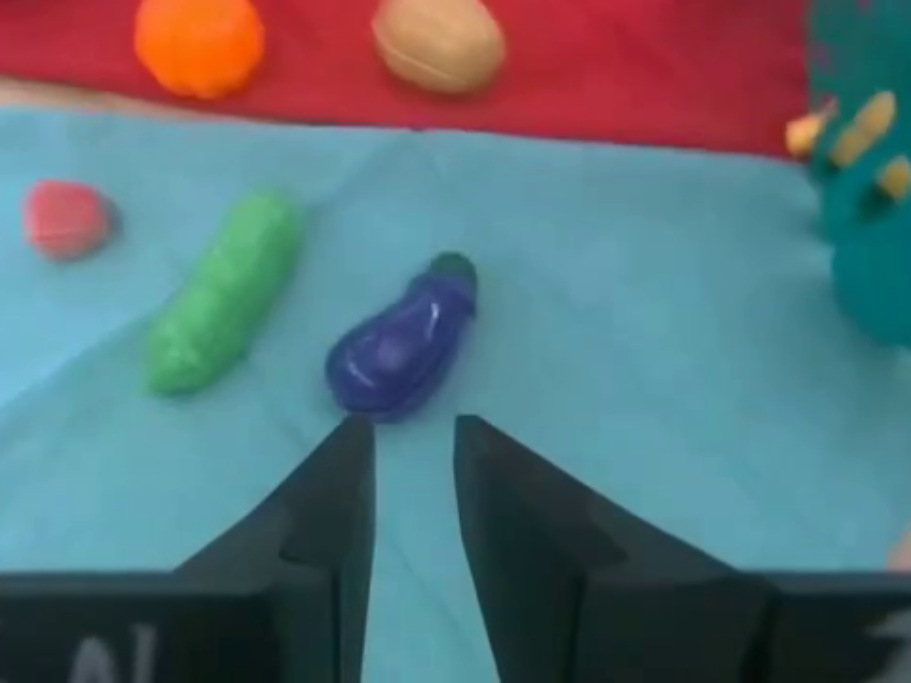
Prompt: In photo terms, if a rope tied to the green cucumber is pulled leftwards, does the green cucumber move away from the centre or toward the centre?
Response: away from the centre

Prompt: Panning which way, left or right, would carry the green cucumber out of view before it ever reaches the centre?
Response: right

